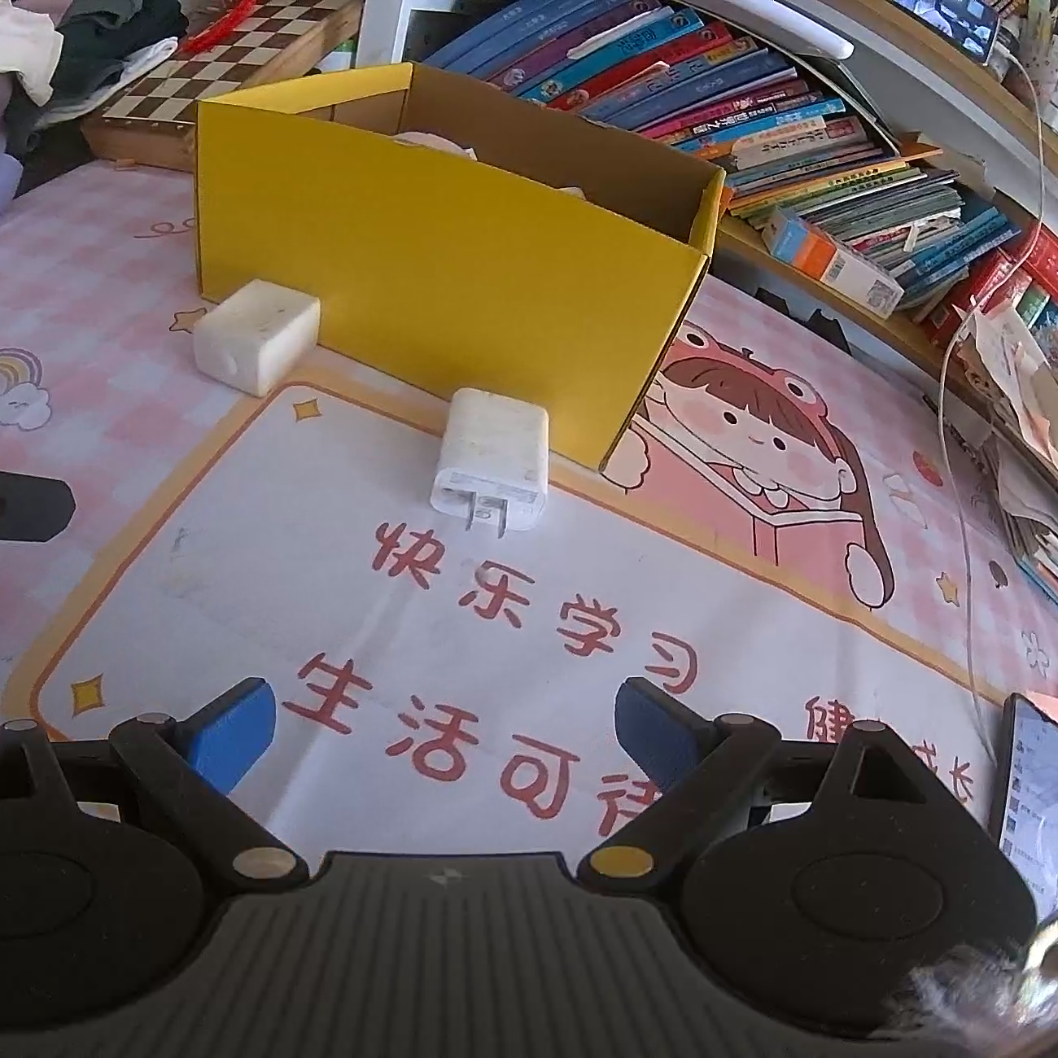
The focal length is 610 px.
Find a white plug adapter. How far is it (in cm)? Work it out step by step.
Position in the image: (493, 465)
Edges: (439, 452), (547, 476)
Size in the image = √((547 − 439)² + (476 − 452)²) = 111 px
Physical size ≈ 4.2 cm
Depth = focal length × physical size / size in the image = 610 × 4.2 / 111 = 23.1 cm
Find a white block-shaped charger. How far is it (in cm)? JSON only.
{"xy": [255, 338], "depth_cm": 24.4}
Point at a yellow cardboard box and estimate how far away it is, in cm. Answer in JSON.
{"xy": [430, 269], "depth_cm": 23.5}
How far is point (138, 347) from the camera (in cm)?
27.1
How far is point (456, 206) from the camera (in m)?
0.21
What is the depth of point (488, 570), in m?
0.23
